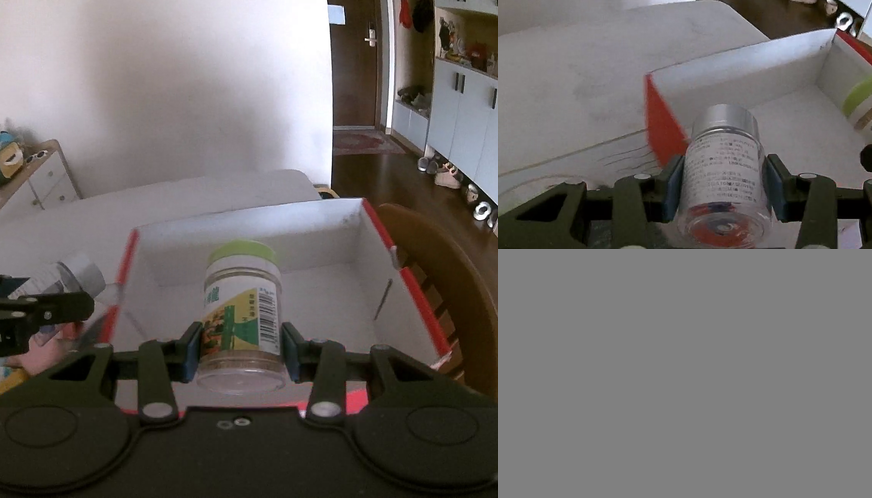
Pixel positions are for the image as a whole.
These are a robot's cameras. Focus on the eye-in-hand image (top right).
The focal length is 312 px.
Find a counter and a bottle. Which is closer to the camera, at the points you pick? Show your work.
Counter: at (519, 93), depth: about 37.3 cm
Bottle: at (724, 168), depth: about 12.2 cm
Comparison: 12.2 < 37.3
Closer: bottle
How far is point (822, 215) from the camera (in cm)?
7.6
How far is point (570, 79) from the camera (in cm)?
41.1
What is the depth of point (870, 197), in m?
0.082
